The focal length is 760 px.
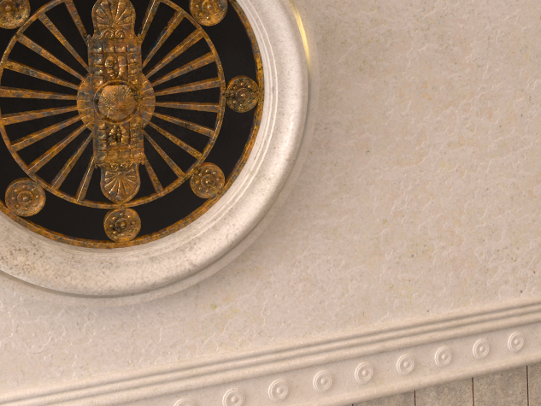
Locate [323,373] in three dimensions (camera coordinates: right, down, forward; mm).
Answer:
(185, 589, 2644)

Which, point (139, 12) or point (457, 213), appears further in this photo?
point (457, 213)

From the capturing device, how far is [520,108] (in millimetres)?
2672

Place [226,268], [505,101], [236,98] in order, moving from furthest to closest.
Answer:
[505,101], [226,268], [236,98]

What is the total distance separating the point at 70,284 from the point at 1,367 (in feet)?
1.13

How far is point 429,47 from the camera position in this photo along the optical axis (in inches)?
96.6

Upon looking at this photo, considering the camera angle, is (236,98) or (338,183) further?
(338,183)

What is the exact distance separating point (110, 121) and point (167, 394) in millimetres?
894

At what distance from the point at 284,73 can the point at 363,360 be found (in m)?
1.08

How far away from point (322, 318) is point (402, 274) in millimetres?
334

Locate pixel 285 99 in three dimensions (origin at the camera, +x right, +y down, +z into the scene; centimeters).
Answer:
(5, -31, 229)

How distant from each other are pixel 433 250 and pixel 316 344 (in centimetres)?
54

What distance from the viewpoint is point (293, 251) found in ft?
8.36

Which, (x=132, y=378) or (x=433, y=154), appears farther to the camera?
(x=433, y=154)

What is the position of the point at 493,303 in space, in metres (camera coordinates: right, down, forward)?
(0.85, 0.39, 2.86)

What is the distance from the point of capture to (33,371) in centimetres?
235

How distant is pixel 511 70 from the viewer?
8.52ft

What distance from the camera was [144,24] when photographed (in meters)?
2.11

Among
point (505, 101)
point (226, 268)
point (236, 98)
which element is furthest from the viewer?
point (505, 101)

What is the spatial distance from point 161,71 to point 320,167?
66 centimetres

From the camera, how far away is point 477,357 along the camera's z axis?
284cm

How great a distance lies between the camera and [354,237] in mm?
2608

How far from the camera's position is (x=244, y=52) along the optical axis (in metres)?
2.50
